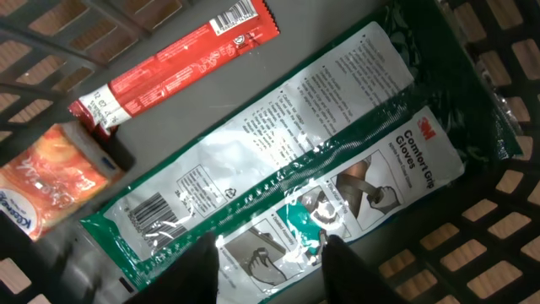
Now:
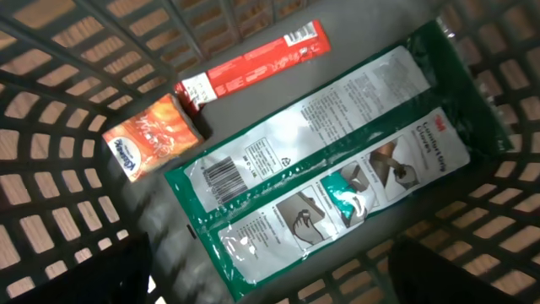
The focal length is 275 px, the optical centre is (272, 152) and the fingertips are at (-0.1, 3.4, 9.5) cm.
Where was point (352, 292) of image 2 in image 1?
out of view
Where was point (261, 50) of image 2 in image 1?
[180, 45]
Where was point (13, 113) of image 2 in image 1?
out of view
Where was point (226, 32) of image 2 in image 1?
[115, 29]
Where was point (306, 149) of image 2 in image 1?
[255, 175]
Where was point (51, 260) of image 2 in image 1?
out of view
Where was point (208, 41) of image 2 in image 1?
[94, 45]
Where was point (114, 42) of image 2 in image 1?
out of view
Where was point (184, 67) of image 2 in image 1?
[74, 82]
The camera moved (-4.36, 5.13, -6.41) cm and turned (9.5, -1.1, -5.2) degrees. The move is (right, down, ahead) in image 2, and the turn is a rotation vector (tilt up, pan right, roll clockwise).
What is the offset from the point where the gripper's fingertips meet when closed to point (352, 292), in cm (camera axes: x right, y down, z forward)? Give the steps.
In image 1: out of view, so can't triangulate
Estimated depth ≈ 21.4 cm
Right of the camera = (x − centre x) × depth ÷ focal length = (352 − 272) × 21.4 ÷ 275 = 6.2 cm
Down from the camera = (y − centre y) × depth ÷ focal length = (292 − 152) × 21.4 ÷ 275 = 10.9 cm
Offset = (right, down, depth) − fingertips = (6.2, 10.9, 21.4) − (-0.1, 3.4, 9.5) = (6.3, 7.5, 11.9) cm
Is that point where the fingertips would close? no
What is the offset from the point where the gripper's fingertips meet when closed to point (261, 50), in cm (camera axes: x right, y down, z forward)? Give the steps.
In image 1: (180, 45)
Lens distortion: small
Without the rotation = (180, 45) rotated by (-9.5, 1.1, 5.2) degrees = (198, 88)
Disparity in x = 198 − 261 = -63 px
Pixels from centre = 198 − 272 = -74 px
Depth = (focal length × move right − pixels from centre × move ahead) ÷ disparity = (275 × (-4.36) − (-74) × (-6.41)) ÷ (-63) = (-1199 − 474.34) ÷ (-63) = -1673.34 ÷ (-63) = 26.6 cm
Right of the camera = (x − centre x) × depth ÷ focal length = (261 − 272) × 26.6 ÷ 275 = -1.1 cm
Down from the camera = (y − centre y) × depth ÷ focal length = (50 − 152) × 26.6 ÷ 275 = -9.9 cm
Offset = (right, down, depth) − fingertips = (-1.1, -9.9, 26.6) − (-0.1, 3.4, 9.5) = (-1.0, -13.3, 17.1) cm
Is that point where the fingertips would close? no
